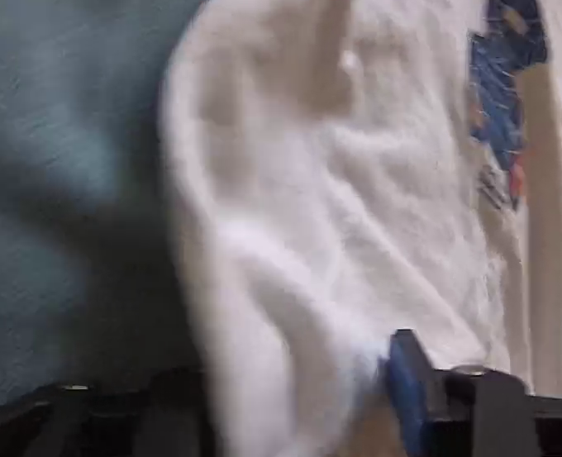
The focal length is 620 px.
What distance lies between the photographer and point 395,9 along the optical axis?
18.9cm

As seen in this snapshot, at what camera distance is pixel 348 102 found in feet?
0.53

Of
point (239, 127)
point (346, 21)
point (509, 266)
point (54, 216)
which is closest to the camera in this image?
point (54, 216)

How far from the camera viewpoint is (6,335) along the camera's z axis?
0.10m

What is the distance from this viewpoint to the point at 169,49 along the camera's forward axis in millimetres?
123

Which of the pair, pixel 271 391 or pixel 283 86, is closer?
pixel 271 391

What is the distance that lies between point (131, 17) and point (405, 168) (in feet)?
0.33

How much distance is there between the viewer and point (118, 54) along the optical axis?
113mm

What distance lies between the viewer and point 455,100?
232 millimetres

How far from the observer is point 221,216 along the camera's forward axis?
4.69 inches

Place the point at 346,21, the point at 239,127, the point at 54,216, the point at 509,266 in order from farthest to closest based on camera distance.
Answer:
the point at 509,266, the point at 346,21, the point at 239,127, the point at 54,216

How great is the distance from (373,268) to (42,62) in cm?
9.8

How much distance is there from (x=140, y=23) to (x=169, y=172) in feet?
0.10

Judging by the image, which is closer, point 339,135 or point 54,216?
point 54,216

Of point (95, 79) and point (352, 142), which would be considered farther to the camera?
point (352, 142)

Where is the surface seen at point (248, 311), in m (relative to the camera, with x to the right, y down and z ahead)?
(-0.006, 0.016, 0.116)

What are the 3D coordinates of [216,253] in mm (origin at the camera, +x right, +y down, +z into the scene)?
(-12, 5, 115)

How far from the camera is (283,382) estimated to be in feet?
0.38

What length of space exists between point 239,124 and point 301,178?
24 millimetres

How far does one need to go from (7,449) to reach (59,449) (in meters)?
0.02

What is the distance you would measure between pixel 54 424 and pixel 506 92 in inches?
10.50

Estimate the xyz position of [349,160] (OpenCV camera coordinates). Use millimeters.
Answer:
(18, -18, 161)

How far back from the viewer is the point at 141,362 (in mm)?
120
